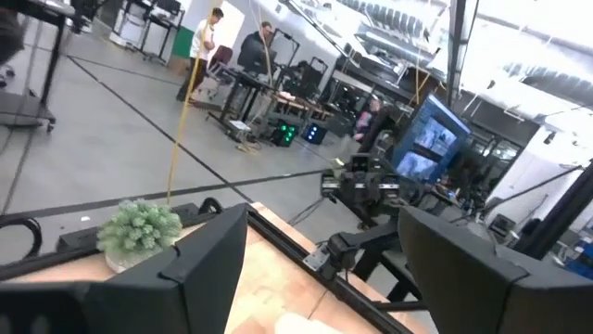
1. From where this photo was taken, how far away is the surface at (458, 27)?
279.0 centimetres
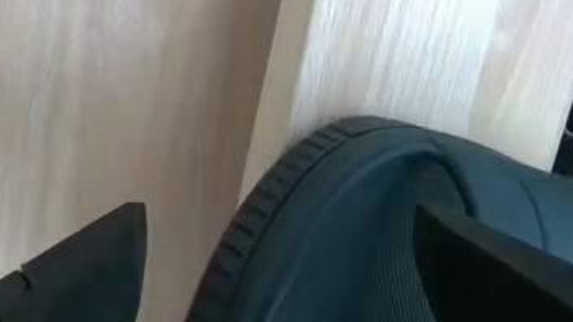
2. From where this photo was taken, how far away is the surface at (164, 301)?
17.9 centimetres
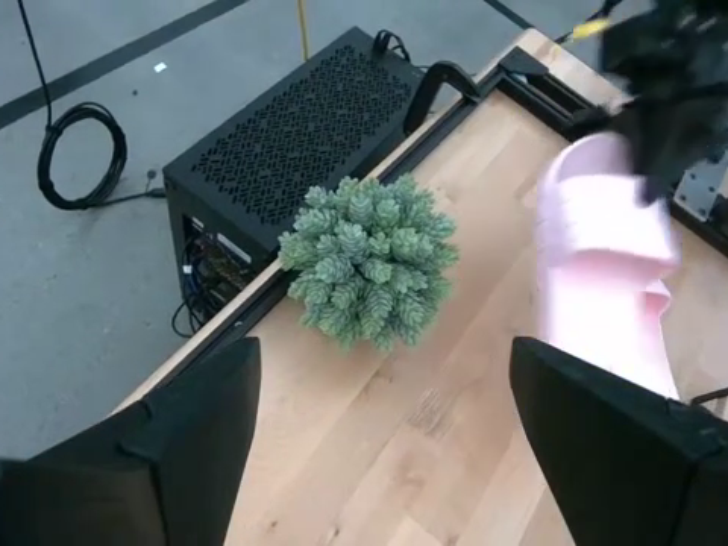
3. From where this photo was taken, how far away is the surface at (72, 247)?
130.6 centimetres
